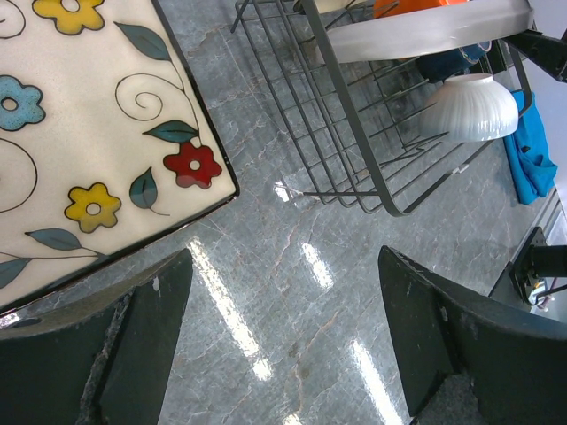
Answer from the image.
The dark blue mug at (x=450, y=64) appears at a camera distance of 47 cm.
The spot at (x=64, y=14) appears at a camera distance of 24 cm.
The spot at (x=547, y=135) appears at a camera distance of 84 cm.
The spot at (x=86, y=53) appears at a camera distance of 24 cm.
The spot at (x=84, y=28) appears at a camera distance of 25 cm.
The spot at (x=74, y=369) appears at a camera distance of 7 cm.
